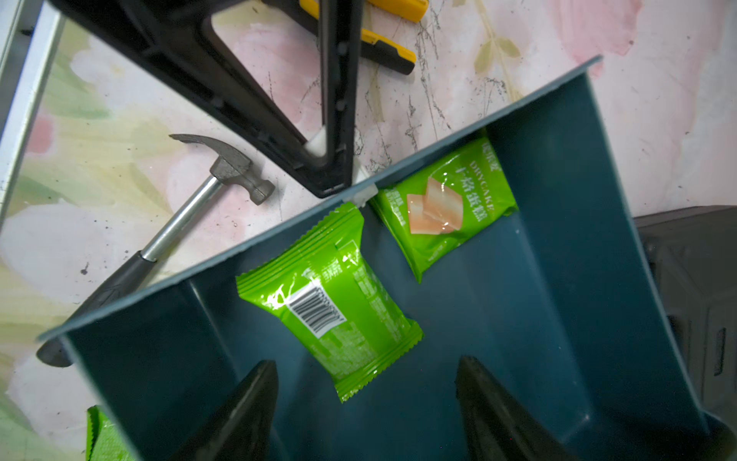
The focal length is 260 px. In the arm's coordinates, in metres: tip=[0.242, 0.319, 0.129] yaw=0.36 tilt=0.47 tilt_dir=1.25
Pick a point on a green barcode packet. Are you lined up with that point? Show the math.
Green barcode packet: at (331, 303)
Spot straight below the gripper: (352, 344)
Gap right in the image ≈ -0.011 m
Gap up in the image ≈ 0.020 m
Image right, in the arm's axes = (cos(yaw), sin(yaw)) = (cos(0.36), sin(0.36)) = (0.936, 0.352)
Image up, in the arm's axes = (-sin(yaw), cos(yaw)) = (-0.352, 0.936)
Move = gap right × image right + gap up × image up = -0.011 × (0.936, 0.352) + 0.020 × (-0.352, 0.936) = (-0.017, 0.015) m
New position = tip + move = (0.242, 0.319) + (-0.017, 0.015) = (0.225, 0.334) m
Length of the move = √((-0.017)² + 0.015²) = 0.023 m
Lined up (within 0.02 m)? 0.023 ≥ 0.02, so no
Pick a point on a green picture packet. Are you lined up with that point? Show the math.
Green picture packet: at (443, 208)
Spot straight below the gripper: (352, 344)
Gap right in the image ≈ 0.049 m
Gap up in the image ≈ 0.055 m
Image right, in the arm's axes = (cos(yaw), sin(yaw)) = (cos(0.36), sin(0.36)) = (0.936, 0.352)
Image up, in the arm's axes = (-sin(yaw), cos(yaw)) = (-0.352, 0.936)
Move = gap right × image right + gap up × image up = 0.049 × (0.936, 0.352) + 0.055 × (-0.352, 0.936) = (0.027, 0.069) m
New position = tip + move = (0.242, 0.319) + (0.027, 0.069) = (0.269, 0.388) m
Length of the move = √(0.027² + 0.069²) = 0.074 m
Lined up (within 0.02 m)? 0.074 ≥ 0.02, so no
